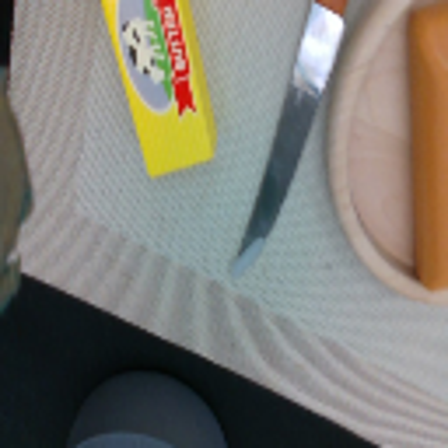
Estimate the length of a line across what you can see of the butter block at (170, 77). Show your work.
True size ≈ 3.7 cm
Edge pixels: (128, 89), (199, 70)
Size in the image = √((199 - 128)² + (89 - 70)²) = 73 px
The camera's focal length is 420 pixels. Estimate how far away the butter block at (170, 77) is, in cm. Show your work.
Distance from the camera = focal length · true size / size in the image = 420 · 3.7 / 73 = 21.3 cm
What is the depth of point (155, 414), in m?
0.272
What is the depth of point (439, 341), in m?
0.305
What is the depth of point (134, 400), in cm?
27.5
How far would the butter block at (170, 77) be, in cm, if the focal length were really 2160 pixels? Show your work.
Distance from the camera = focal length · true size / size in the image = 2160 · 3.7 / 73 = 109.5 cm
